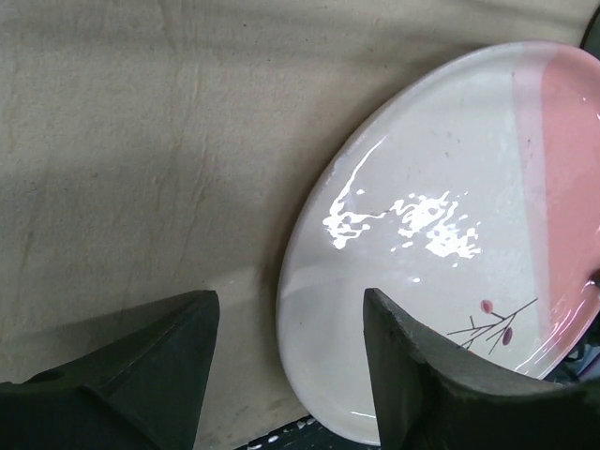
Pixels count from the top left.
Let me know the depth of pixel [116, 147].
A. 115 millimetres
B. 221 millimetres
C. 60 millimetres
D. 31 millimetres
A
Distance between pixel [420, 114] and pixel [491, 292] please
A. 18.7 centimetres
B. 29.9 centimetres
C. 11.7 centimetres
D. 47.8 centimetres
C
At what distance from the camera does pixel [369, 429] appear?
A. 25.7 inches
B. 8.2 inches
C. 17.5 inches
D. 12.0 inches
B
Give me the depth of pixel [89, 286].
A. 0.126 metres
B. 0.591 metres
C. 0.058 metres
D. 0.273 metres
A
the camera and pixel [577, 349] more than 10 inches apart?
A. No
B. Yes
B
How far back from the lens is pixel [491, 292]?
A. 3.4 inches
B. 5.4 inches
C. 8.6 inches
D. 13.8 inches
C
